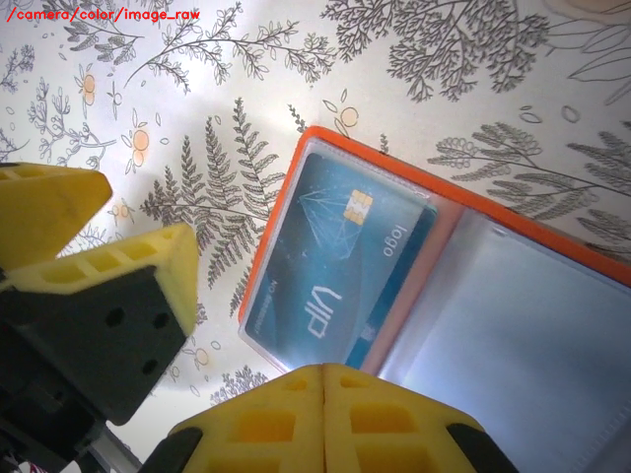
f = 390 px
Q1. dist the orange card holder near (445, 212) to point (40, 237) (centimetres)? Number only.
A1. 17.5

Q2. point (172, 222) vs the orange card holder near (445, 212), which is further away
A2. point (172, 222)

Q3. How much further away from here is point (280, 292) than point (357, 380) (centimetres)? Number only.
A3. 8.0

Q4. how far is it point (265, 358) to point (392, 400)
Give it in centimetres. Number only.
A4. 10.7

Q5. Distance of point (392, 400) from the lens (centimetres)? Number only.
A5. 7.1

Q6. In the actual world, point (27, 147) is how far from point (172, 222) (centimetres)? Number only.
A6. 15.9

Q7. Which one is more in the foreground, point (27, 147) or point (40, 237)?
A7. point (40, 237)

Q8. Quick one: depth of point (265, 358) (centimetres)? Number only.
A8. 16.9

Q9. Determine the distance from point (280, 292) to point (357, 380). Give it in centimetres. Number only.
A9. 8.4

